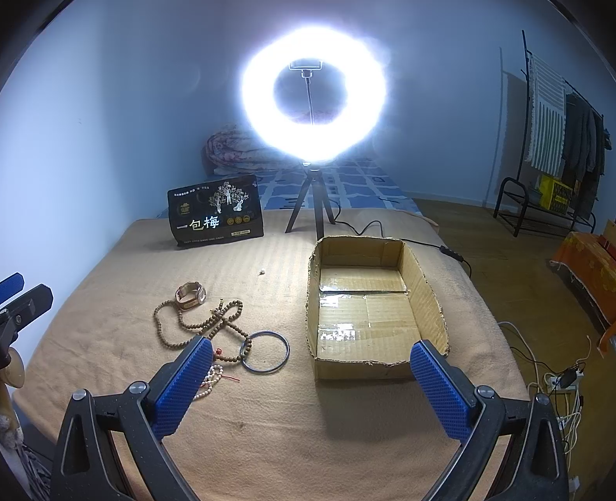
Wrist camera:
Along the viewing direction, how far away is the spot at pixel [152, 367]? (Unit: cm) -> approximately 27.5 centimeters
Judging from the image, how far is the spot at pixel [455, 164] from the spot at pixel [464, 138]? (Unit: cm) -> approximately 25.2 centimeters
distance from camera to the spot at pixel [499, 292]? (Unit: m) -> approximately 0.850 meters
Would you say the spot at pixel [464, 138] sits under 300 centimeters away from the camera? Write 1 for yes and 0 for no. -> 1
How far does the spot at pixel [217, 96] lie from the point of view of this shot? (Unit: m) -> approximately 1.271 meters
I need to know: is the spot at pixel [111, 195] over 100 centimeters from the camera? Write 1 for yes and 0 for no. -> 0
